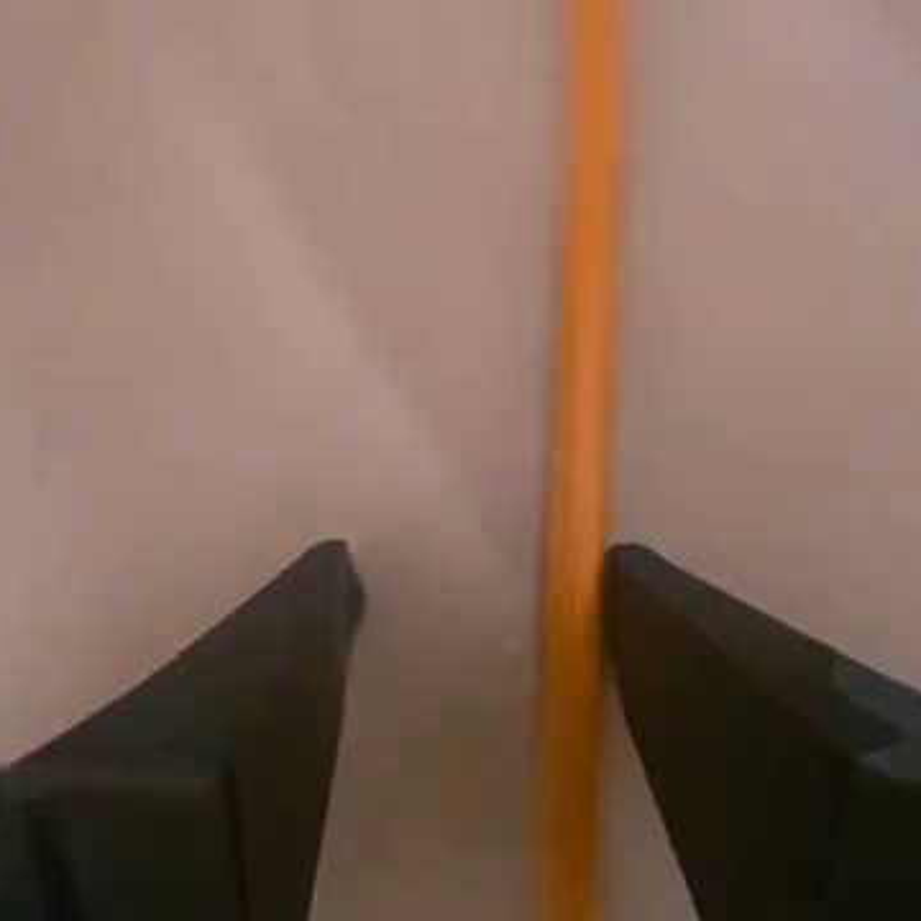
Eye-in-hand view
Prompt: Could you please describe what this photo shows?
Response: Two dark gripper fingers reach in from the lower corners over a plain, pinkish-beige surface. A long, thin orange stick-like object runs from the top of the view to the bottom, passing close to the right finger. The image is rather blurry.

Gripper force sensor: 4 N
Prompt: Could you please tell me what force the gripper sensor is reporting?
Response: 4 N

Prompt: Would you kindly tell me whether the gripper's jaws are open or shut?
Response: They are open.

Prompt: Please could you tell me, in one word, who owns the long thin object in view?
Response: Unknown

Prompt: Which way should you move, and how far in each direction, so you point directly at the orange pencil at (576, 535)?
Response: Right: 0.011 meters / up: 0.010 meters

